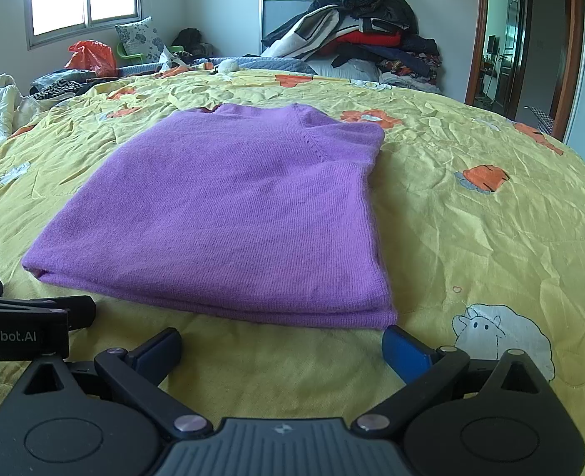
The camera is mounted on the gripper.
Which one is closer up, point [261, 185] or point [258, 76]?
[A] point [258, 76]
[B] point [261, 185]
[B] point [261, 185]

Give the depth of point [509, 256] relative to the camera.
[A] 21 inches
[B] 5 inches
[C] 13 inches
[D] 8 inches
[D] 8 inches

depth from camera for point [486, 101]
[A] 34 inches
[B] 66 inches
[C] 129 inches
[C] 129 inches

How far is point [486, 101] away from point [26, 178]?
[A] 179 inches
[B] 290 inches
[A] 179 inches

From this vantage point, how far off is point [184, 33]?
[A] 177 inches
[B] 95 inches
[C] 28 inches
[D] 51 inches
[B] 95 inches

